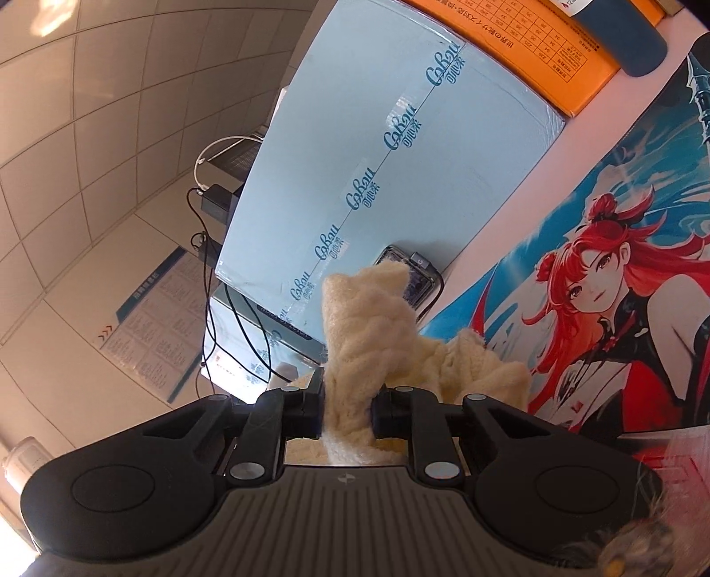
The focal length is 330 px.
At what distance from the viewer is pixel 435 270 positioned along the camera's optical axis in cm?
39.3

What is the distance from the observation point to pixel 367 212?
39.2 centimetres

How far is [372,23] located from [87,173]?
2.532 m

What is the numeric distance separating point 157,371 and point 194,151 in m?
2.376

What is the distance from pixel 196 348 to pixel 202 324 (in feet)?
0.689

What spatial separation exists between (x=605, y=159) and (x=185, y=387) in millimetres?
2488

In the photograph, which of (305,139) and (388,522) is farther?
(305,139)

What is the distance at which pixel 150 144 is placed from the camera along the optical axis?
7.683ft

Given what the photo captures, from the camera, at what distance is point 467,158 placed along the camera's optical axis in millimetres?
325

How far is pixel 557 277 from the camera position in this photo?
0.627 ft

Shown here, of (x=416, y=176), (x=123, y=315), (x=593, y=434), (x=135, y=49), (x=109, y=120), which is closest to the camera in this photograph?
(x=593, y=434)

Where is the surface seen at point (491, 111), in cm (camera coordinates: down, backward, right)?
(-19.5, -28.7, 15.6)

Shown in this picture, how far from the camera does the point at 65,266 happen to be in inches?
79.08

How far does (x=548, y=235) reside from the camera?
0.224m

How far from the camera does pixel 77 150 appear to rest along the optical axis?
1.545 meters

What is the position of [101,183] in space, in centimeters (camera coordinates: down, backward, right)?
(-89.0, -201.6, -194.8)

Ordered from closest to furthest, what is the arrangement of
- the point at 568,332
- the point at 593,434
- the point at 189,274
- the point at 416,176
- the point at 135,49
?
1. the point at 593,434
2. the point at 568,332
3. the point at 416,176
4. the point at 135,49
5. the point at 189,274

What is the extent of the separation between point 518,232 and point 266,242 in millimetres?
328

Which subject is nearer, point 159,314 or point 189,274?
point 159,314

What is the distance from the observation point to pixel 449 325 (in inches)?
12.29

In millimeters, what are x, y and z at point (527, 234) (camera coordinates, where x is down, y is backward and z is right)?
(-54, -259, 162)

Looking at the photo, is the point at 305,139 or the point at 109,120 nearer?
the point at 305,139

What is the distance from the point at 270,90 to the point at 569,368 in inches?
183.32
